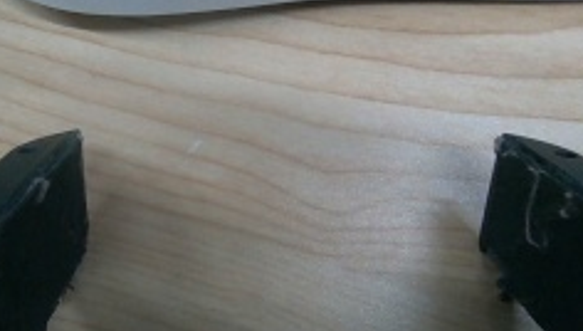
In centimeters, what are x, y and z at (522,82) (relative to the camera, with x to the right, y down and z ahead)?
(5.1, -1.9, 12.6)

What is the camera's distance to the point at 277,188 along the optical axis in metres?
0.109

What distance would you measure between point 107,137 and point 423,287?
0.070 m

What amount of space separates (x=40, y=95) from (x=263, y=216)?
0.056 metres

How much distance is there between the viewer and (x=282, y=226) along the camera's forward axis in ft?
0.348

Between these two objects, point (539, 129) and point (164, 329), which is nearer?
point (164, 329)

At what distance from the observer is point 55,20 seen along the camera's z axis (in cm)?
12.2

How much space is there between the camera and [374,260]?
10.5 centimetres

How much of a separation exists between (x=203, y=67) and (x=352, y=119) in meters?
0.035

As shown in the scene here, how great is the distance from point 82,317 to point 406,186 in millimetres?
67

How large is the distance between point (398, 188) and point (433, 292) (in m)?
0.021

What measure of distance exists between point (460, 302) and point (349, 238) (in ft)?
0.075

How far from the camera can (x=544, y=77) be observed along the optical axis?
127 millimetres

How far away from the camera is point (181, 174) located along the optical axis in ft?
0.356

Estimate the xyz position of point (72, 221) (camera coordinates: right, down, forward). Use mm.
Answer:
(-34, 9, 81)

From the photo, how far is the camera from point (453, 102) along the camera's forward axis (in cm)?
12.2

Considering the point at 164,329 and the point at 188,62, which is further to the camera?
the point at 188,62

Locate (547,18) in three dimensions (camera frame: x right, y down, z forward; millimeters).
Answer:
(61, -36, 135)

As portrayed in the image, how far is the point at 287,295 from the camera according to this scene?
10.0 cm

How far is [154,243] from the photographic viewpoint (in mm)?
102
